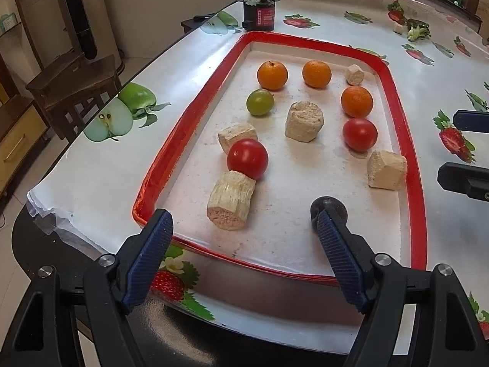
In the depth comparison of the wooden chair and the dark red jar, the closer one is the dark red jar.
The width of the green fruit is 3cm.
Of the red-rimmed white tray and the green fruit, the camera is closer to the red-rimmed white tray.
